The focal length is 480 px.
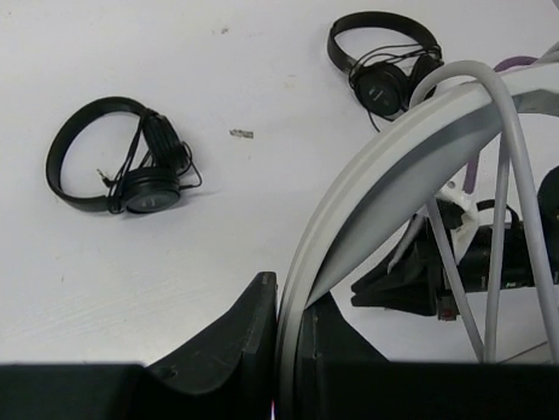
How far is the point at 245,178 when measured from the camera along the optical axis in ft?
1.997

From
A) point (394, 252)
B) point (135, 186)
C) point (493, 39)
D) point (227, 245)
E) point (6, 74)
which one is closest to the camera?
point (394, 252)

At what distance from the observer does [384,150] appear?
11.5 centimetres

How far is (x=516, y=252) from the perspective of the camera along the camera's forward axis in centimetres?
36.7

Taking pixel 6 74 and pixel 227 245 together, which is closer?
pixel 227 245

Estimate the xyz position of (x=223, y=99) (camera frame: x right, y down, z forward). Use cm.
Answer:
(-7.3, -14.7, 64.9)

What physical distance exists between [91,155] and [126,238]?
119mm

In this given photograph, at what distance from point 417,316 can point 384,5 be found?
47.0cm

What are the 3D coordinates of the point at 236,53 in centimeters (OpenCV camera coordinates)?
(-5.9, -21.7, 67.6)

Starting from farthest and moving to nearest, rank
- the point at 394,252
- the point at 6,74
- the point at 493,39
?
the point at 493,39 > the point at 6,74 > the point at 394,252

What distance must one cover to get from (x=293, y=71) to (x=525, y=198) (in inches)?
23.26

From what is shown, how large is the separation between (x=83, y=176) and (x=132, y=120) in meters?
0.095

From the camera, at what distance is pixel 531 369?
3.3 cm

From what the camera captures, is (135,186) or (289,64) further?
(289,64)

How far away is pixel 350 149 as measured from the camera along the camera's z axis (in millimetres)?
631

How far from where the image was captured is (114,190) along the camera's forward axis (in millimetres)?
536

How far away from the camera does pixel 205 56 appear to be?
67.1cm

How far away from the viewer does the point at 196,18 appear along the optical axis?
693 mm

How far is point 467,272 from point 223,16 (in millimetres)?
515

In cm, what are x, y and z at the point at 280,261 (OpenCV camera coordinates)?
(0.2, 6.2, 57.2)

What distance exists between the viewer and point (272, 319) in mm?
108

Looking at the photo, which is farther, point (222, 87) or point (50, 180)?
point (222, 87)

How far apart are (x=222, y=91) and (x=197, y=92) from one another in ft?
0.110
